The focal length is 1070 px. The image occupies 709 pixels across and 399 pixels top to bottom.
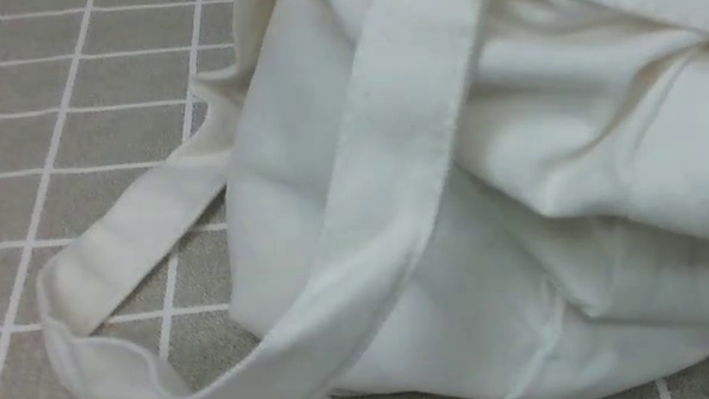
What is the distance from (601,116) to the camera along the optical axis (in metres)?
0.174

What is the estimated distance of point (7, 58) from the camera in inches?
18.47

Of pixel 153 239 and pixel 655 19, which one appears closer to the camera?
pixel 655 19

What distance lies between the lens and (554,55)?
0.168 m

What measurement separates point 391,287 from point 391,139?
2.4 cm

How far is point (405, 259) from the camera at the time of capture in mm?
174

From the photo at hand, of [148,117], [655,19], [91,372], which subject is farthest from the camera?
[148,117]

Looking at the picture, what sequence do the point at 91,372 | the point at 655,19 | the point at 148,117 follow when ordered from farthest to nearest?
the point at 148,117
the point at 91,372
the point at 655,19

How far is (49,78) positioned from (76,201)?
0.276ft

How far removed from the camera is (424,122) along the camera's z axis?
0.171 m

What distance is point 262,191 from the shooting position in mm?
291

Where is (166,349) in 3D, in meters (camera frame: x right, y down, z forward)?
(-0.057, 0.046, 0.334)

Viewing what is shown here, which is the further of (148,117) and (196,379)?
(148,117)

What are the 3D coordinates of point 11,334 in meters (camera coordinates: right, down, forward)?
(-0.106, 0.042, 0.345)

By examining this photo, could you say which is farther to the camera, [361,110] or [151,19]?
[151,19]

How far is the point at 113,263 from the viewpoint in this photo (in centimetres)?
36.2

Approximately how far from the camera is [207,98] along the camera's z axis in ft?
1.336

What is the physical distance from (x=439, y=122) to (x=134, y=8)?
351mm

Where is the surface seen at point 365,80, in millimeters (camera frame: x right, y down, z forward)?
(2, -19, 174)

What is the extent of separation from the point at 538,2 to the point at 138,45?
1.076ft

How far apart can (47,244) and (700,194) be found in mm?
265

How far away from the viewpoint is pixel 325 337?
181mm
